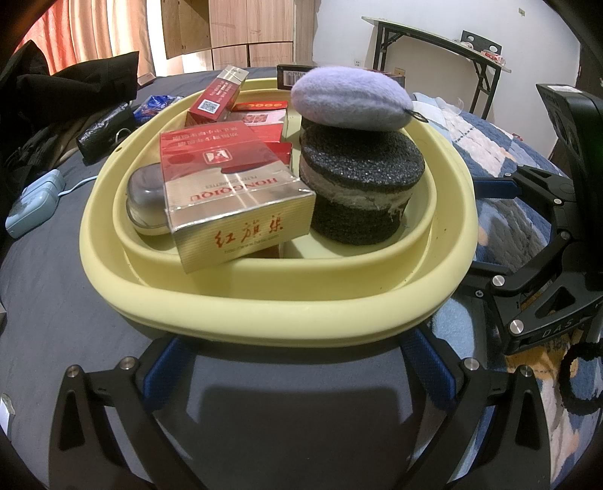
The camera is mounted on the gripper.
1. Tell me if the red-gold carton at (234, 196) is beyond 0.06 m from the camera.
Yes.
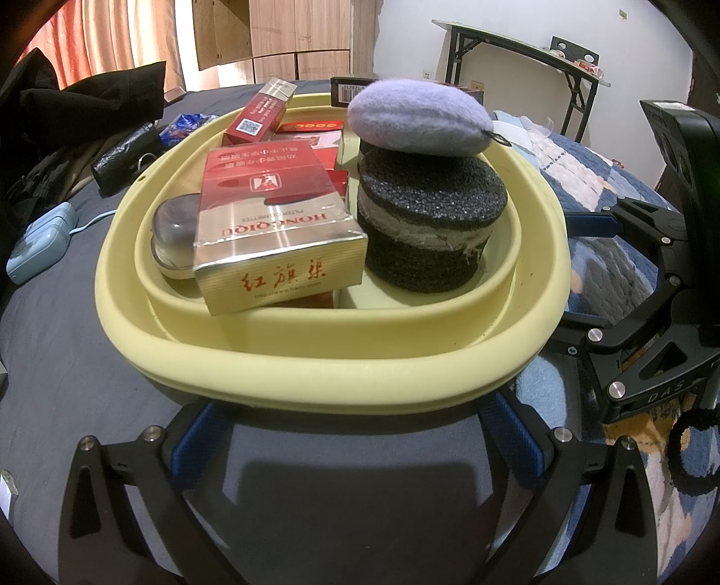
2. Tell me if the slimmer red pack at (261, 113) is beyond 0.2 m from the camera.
No.
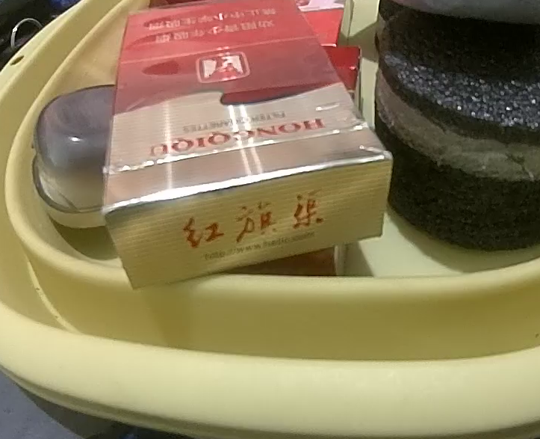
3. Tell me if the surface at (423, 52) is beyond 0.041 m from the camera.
Yes.
